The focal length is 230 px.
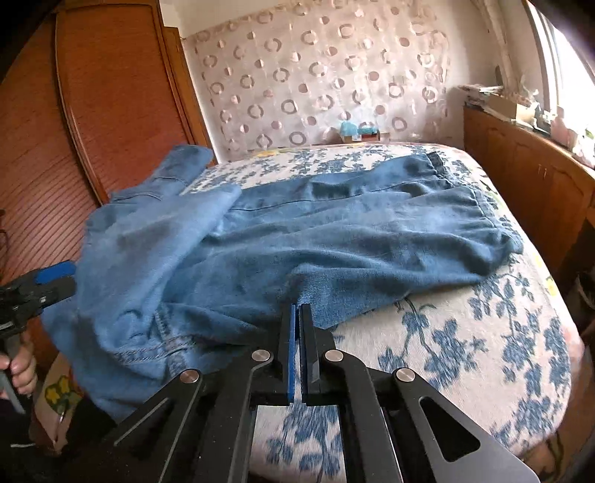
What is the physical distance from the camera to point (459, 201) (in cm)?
21.3

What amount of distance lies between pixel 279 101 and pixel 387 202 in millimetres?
1966

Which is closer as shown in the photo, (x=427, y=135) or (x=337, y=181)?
(x=337, y=181)

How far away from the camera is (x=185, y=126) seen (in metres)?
1.094

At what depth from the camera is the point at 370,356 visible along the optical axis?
0.135m

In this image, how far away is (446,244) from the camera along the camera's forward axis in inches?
6.43

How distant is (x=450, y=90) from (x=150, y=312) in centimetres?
225.7

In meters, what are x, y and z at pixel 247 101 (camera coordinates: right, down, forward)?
(-0.409, -1.438, 1.736)

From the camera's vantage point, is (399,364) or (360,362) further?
(399,364)

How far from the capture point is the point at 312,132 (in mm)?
1847

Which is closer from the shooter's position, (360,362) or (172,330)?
(360,362)

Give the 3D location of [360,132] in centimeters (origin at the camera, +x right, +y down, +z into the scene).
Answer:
(55.6, -104.2, 164.7)

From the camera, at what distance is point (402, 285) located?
0.152 m

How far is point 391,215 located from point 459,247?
0.260 ft

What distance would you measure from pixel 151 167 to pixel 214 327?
111.9 centimetres

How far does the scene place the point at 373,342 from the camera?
0.143 metres

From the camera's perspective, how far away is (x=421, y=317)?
0.146 m

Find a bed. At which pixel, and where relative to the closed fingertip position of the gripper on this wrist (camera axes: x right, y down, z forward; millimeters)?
[483, 334], offset (132, 16, -12)
